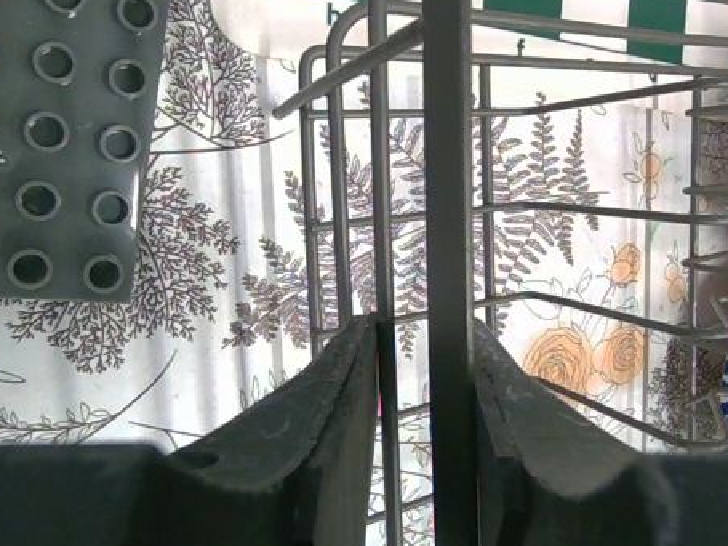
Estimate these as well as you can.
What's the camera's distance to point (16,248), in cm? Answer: 16.6
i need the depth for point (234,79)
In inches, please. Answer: 7.6
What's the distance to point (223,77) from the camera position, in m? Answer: 0.193
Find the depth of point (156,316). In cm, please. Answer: 19.5
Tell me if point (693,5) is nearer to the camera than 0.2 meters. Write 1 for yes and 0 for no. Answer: 0
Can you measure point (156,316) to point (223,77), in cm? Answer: 6.8
